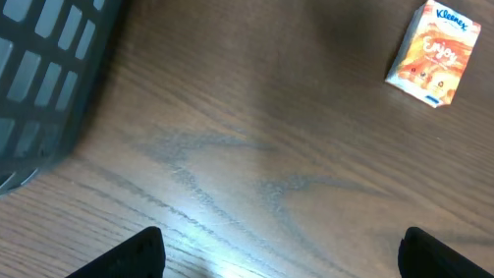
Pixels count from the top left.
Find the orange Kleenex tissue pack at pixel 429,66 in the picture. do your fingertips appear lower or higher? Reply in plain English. The fingertips are lower in the picture.
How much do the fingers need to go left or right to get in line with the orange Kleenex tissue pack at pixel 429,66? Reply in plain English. Compared with the fingertips, the orange Kleenex tissue pack at pixel 429,66 sits off to the side by 4.6in right.
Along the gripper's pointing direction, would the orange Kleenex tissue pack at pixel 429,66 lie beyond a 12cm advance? Yes
